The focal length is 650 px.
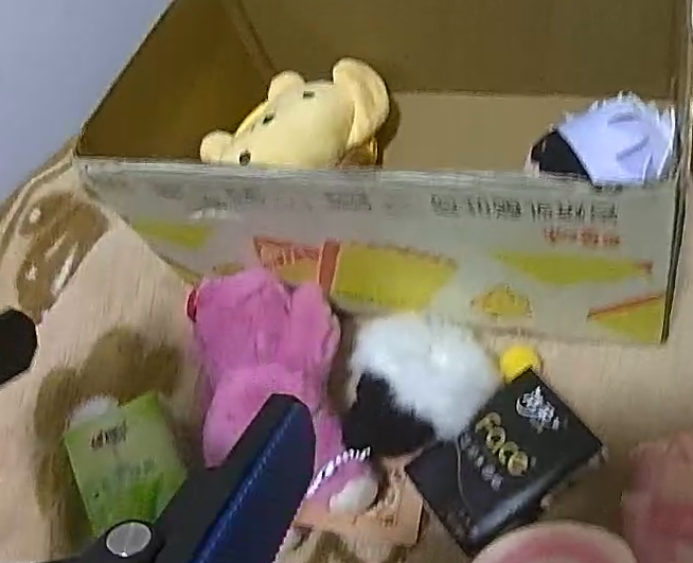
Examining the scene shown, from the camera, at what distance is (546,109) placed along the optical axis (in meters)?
0.323

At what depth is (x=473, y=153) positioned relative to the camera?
0.327 m

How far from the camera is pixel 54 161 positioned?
0.521 meters

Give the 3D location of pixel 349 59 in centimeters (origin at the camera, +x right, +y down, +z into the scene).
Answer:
(-0.2, -12.4, 35.8)

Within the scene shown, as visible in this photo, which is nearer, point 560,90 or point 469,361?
point 469,361

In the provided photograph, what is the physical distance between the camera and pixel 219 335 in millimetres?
269

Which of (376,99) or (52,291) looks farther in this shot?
(52,291)

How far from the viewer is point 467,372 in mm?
237

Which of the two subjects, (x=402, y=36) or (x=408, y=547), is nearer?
(x=408, y=547)

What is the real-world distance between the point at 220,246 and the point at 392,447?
11.2cm

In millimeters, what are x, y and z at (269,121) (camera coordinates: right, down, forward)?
(-41, -78, 323)

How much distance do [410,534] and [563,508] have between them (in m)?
0.060

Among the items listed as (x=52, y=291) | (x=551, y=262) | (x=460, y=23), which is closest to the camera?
(x=551, y=262)

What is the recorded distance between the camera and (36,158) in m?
1.198

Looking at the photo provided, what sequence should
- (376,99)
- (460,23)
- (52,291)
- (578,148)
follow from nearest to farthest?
(578,148)
(460,23)
(376,99)
(52,291)

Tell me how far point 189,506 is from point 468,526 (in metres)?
0.149

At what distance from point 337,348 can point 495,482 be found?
0.299 ft

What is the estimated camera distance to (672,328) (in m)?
0.244

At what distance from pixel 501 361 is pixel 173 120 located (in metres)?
0.200

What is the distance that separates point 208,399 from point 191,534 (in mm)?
235

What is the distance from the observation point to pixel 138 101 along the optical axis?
0.297 meters

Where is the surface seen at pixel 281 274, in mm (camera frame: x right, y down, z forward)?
(-29, -3, 288)

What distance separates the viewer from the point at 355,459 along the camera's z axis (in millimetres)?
242
